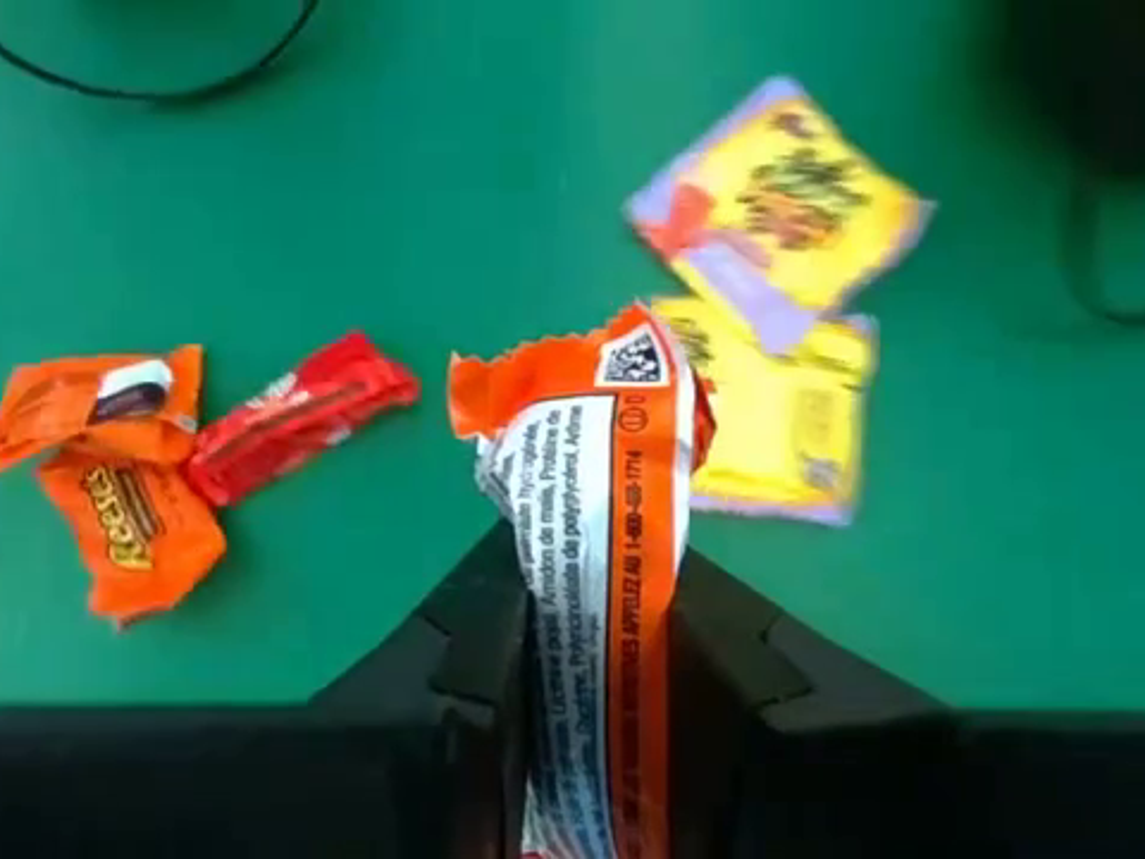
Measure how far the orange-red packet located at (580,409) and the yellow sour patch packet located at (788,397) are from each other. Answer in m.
0.204 m or so.
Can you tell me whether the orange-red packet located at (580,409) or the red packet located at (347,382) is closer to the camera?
The orange-red packet, I think.
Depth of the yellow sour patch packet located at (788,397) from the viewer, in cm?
The depth is 26.9 cm.
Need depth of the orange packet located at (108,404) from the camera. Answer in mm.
Roughly 273 mm.
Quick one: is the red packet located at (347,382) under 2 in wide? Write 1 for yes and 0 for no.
1
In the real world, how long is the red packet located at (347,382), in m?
About 0.083 m.
